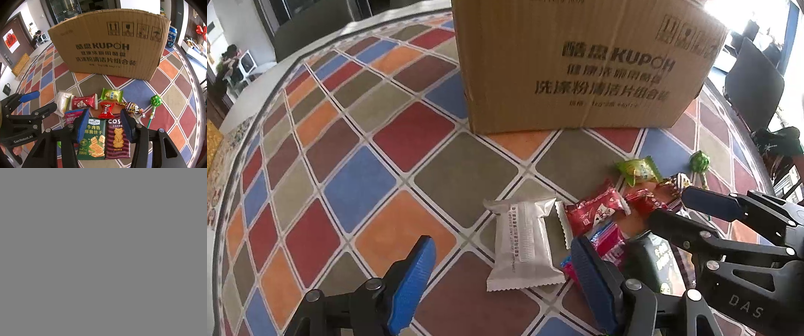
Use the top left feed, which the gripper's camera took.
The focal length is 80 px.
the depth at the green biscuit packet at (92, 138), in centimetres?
11.3 centimetres
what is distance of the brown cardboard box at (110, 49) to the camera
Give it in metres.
0.125 metres
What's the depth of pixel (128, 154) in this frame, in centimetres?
9.8 centimetres
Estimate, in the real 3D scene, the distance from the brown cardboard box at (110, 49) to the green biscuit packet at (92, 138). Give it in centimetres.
15.4 centimetres
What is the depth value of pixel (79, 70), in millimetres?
208 millimetres
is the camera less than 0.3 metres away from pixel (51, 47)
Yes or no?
no
